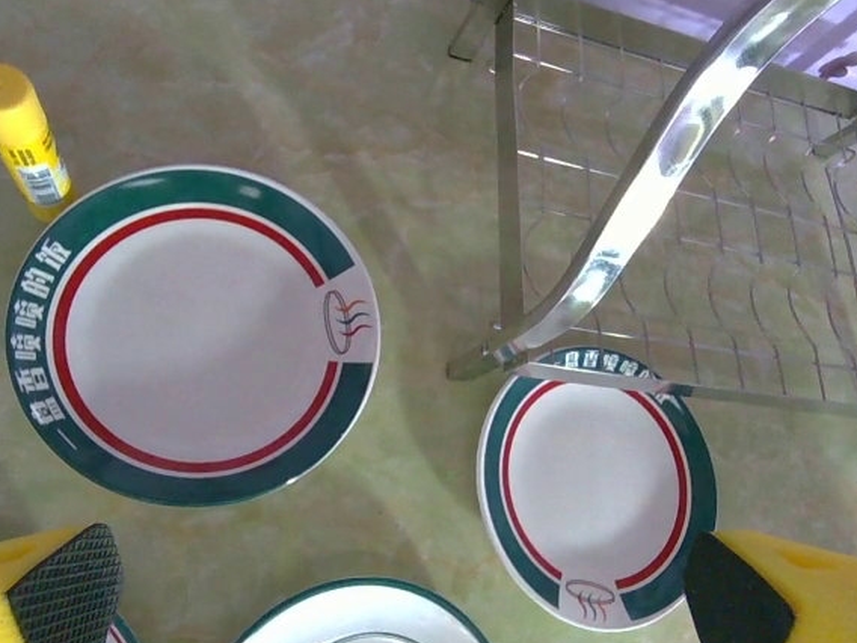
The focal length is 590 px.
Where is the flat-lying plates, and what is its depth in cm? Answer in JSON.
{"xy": [193, 338], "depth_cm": 34.6}
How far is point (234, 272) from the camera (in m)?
0.364
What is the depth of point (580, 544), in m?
0.384
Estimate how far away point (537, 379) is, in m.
0.399
